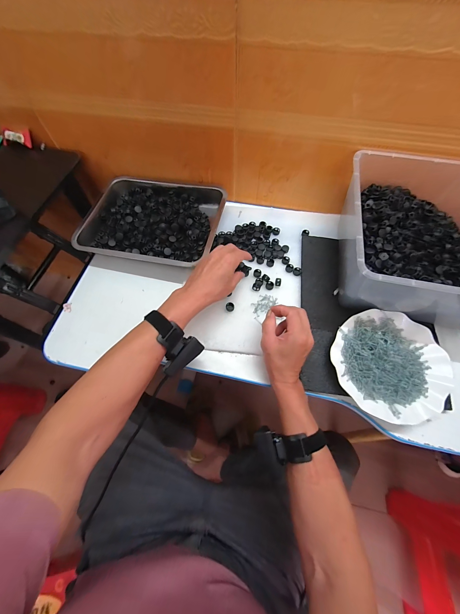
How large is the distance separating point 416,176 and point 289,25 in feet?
1.161

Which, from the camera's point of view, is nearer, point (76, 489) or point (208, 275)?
point (76, 489)

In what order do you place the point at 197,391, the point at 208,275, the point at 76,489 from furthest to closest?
the point at 197,391, the point at 208,275, the point at 76,489

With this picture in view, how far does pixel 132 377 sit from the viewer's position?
0.299m

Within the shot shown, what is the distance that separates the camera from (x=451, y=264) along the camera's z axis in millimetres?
455

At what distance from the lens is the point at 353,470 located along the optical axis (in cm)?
60.4

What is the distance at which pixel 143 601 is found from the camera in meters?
0.274

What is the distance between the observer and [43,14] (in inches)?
15.38

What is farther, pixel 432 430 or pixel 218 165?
pixel 218 165

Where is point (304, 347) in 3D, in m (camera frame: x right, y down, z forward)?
(0.116, 0.063, 0.371)

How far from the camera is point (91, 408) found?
26.5 cm

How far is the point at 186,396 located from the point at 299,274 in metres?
0.752

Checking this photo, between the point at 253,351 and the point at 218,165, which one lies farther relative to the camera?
the point at 218,165

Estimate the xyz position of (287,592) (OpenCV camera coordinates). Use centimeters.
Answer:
(9.2, 45.6, 38.0)

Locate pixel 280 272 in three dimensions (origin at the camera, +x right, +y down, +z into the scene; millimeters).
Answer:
(109, -75, 519)

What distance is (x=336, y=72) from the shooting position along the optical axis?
371mm

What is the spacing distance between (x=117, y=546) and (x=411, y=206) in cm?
79.8

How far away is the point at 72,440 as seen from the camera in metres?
0.245

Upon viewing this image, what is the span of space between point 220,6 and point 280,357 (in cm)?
51.8

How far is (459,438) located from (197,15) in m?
0.768

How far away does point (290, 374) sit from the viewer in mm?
381

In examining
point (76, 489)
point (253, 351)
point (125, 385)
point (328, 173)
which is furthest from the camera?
point (328, 173)

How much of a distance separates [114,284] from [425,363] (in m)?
0.613
